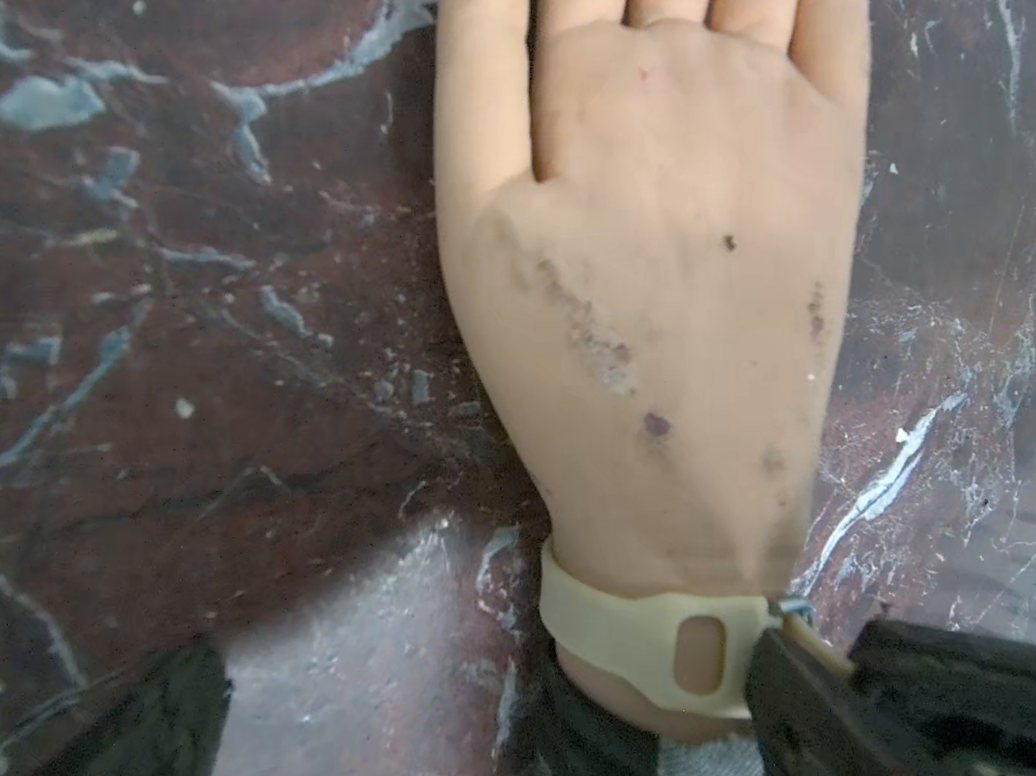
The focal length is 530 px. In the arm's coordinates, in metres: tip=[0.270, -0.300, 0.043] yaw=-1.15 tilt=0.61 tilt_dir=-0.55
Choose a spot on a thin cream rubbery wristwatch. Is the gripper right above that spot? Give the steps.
Thin cream rubbery wristwatch: at (623, 620)
Spot straight below the gripper: (417, 576)
Offset right in the image ≈ 0.028 m
Offset up in the image ≈ 0.001 m
Image right, in the arm's axes = (cos(yaw), sin(yaw)) = (cos(-1.15), sin(-1.15)) = (0.408, -0.913)
Image up, in the arm's axes = (-sin(yaw), cos(yaw)) = (0.913, 0.408)
Move = offset right × image right + offset up × image up = 0.028 × (0.408, -0.913) + 0.001 × (0.913, 0.408) = (0.012, -0.025) m
Goal = tip + move = (0.270, -0.300) + (0.012, -0.025) = (0.282, -0.325) m
Length of the move = √(0.012² + (-0.025)²) = 0.028 m
Lined up (within 0.02 m)? 0.028 ≥ 0.02, so no
